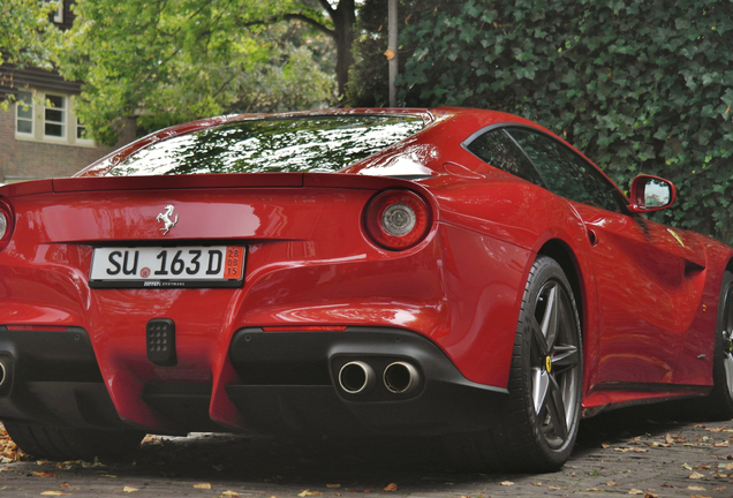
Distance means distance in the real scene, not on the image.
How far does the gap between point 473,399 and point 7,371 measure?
1649 millimetres

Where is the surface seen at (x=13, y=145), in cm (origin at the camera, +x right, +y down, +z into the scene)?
(-1023, -299, 2878)

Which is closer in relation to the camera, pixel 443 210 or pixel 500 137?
pixel 443 210

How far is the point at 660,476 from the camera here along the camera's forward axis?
3.86 meters

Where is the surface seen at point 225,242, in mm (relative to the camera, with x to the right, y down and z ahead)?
(-471, -21, 3318)

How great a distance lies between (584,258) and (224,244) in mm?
1633

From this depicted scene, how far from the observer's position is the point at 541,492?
344 cm

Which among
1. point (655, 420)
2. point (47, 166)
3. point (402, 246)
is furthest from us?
point (47, 166)

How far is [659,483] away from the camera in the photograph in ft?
12.1

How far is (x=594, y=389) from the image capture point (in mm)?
4305

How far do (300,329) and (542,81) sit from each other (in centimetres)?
647

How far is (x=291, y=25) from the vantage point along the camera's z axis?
36594 millimetres

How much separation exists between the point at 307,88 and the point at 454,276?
29.8 meters

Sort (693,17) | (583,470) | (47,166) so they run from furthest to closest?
(47,166), (693,17), (583,470)

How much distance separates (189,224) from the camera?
334 centimetres

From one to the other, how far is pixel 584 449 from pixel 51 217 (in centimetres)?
262

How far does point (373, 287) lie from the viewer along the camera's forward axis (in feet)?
10.5

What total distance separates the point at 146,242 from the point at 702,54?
629cm

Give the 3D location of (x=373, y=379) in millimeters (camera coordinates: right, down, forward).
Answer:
(24, 422, 3203)

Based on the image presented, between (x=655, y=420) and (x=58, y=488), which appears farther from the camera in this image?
(x=655, y=420)

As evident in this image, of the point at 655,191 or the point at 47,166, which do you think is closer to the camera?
the point at 655,191

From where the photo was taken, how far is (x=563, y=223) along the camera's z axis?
157 inches

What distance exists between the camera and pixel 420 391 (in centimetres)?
322
